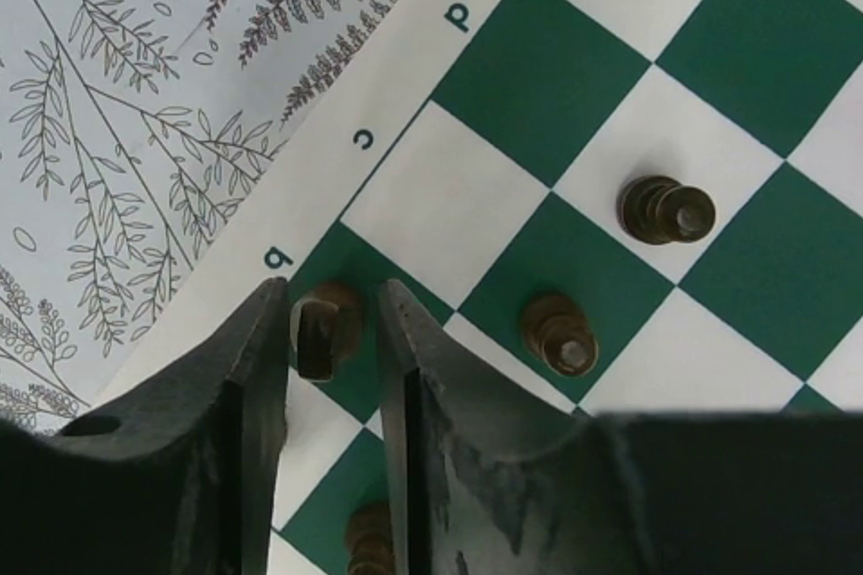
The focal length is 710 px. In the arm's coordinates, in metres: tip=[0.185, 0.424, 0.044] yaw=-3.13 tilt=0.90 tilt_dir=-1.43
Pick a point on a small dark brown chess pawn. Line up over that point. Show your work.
Small dark brown chess pawn: at (557, 336)
Where the gripper would land: (326, 301)
Error right in the picture ~ 0.048 m
Error up in the picture ~ -0.007 m
Picture right, in the arm's axes = (cos(yaw), sin(yaw)) = (cos(-3.13), sin(-3.13)) = (-1.000, -0.012)
Picture up, in the arm's axes = (-sin(yaw), cos(yaw)) = (0.012, -1.000)
Move = error right * picture right + error up * picture up = 0.048 * (-1.000, -0.012) + (-0.007) * (0.012, -1.000) = (-0.048, 0.006) m
Target = tip + move = (0.185, 0.424) + (-0.048, 0.006) = (0.137, 0.430) m
Distance to move = sqrt((-0.048)**2 + 0.006**2) = 0.048 m
Lined up to begin with (within 0.02 m)? 0.048 >= 0.02, so no
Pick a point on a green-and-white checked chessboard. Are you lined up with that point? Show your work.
Green-and-white checked chessboard: at (462, 166)
Where the gripper would land: (326, 301)
Error right in the picture ~ 0.028 m
Error up in the picture ~ 0.031 m
Picture right, in the arm's axes = (cos(yaw), sin(yaw)) = (cos(-3.13), sin(-3.13)) = (-1.000, -0.012)
Picture up, in the arm's axes = (-sin(yaw), cos(yaw)) = (0.012, -1.000)
Move = error right * picture right + error up * picture up = 0.028 * (-1.000, -0.012) + 0.031 * (0.012, -1.000) = (-0.028, -0.031) m
Target = tip + move = (0.185, 0.424) + (-0.028, -0.031) = (0.157, 0.393) m
Distance to move = sqrt((-0.028)**2 + (-0.031)**2) = 0.042 m
Lined up (within 0.02 m)? 0.042 >= 0.02, so no
